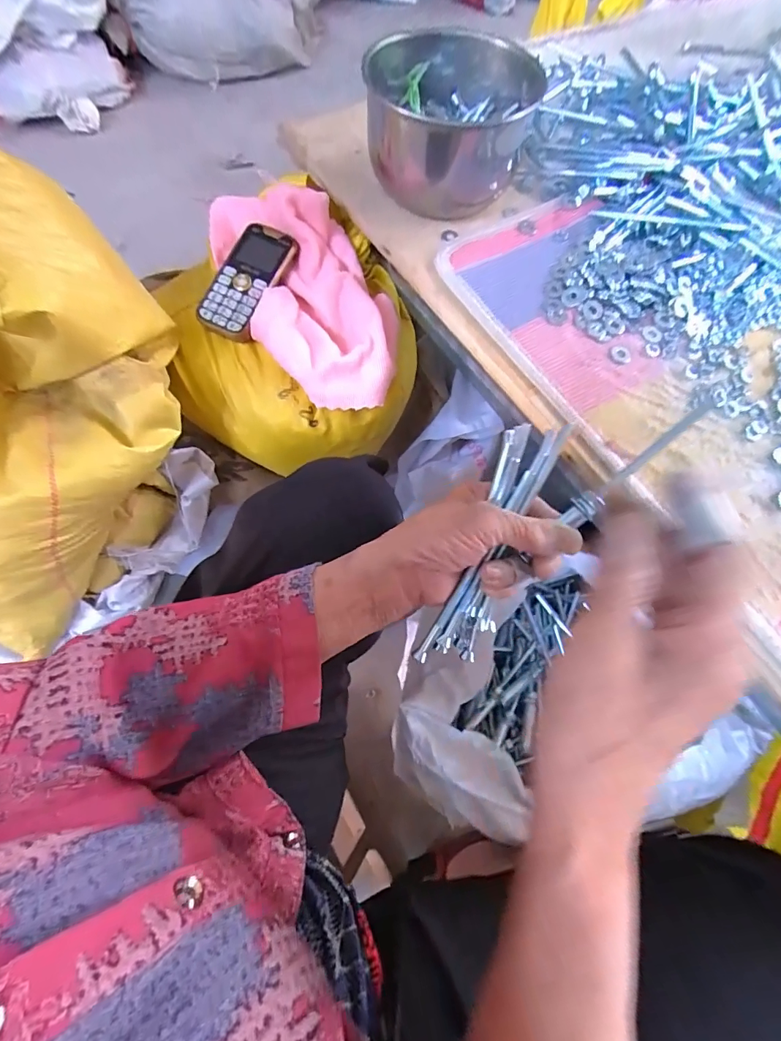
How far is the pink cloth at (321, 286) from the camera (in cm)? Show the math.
Edges: (243, 197), (372, 409)
True span parallel to the image plane ≈ 25.6 cm
Span in the image = √((372 − 243)² + (409 − 197)²) = 248 px
Focal length ≈ 430 px
Depth = focal length × true span ÷ span in the image = 430 × 25.6 ÷ 248 = 44.4 cm
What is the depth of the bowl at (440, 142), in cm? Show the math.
Edges: (451, 28), (451, 219)
True span parallel to the image plane ≈ 19.7 cm
Span in the image = 219 − 28 = 191 px
Depth = focal length × true span ÷ span in the image = 430 × 19.7 ÷ 191 = 44.4 cm
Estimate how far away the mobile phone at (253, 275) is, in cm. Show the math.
Edges: (276, 229), (216, 332)
True span parallel to the image plane ≈ 12.4 cm
Span in the image = √((276 − 216)² + (332 − 229)²) = 119 px
Depth = focal length × true span ÷ span in the image = 430 × 12.4 ÷ 119 = 44.8 cm
